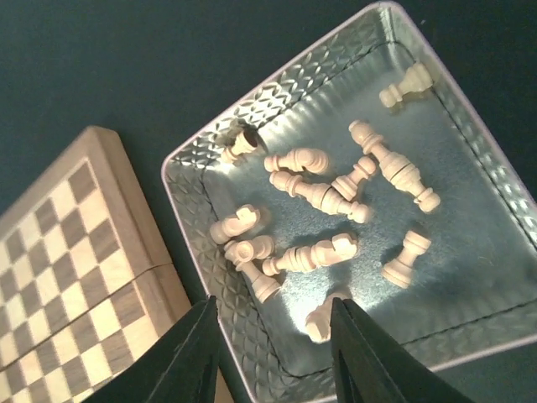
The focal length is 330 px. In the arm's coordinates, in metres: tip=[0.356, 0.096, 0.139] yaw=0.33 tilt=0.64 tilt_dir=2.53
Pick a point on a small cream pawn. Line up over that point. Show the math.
Small cream pawn: pixel (396, 270)
Going straight down, the gripper lands at: (353, 263)
Offset right in the image: about 0.026 m
Offset up in the image: about -0.001 m
Image right, in the arm's axes = (cos(yaw), sin(yaw)) = (cos(0.33), sin(0.33)) = (0.946, 0.324)
Image up, in the arm's axes = (-sin(yaw), cos(yaw)) = (-0.324, 0.946)
Move = offset right * image right + offset up * image up = 0.026 * (0.946, 0.324) + (-0.001) * (-0.324, 0.946) = (0.025, 0.007) m
Goal = tip + move = (0.356, 0.096) + (0.025, 0.007) = (0.381, 0.103) m
Distance to move = sqrt(0.025^2 + 0.007^2) = 0.026 m
Lined up to begin with (within 0.02 m)? 0.026 >= 0.02, so no
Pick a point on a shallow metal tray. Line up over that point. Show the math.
Shallow metal tray: pixel (468, 306)
Going straight down, the gripper lands at: (353, 263)
Offset right in the image: about 0.063 m
Offset up in the image: about -0.020 m
Image right, in the arm's axes = (cos(yaw), sin(yaw)) = (cos(0.33), sin(0.33)) = (0.946, 0.324)
Image up, in the arm's axes = (-sin(yaw), cos(yaw)) = (-0.324, 0.946)
Move = offset right * image right + offset up * image up = 0.063 * (0.946, 0.324) + (-0.020) * (-0.324, 0.946) = (0.066, 0.001) m
Goal = tip + move = (0.356, 0.096) + (0.066, 0.001) = (0.422, 0.097) m
Distance to move = sqrt(0.066^2 + 0.001^2) = 0.066 m
Lined up to begin with (within 0.02 m)? 0.066 >= 0.02, so no
